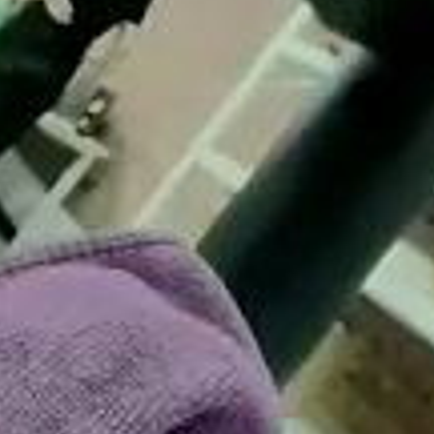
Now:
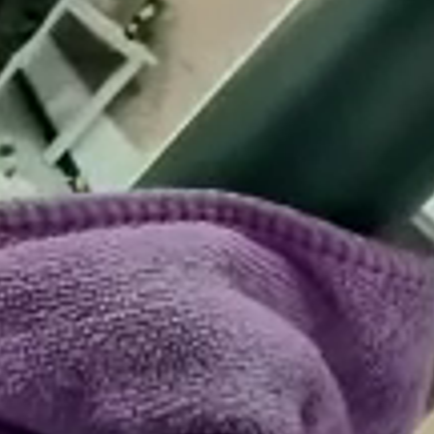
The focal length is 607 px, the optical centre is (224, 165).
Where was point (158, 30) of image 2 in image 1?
[109, 122]
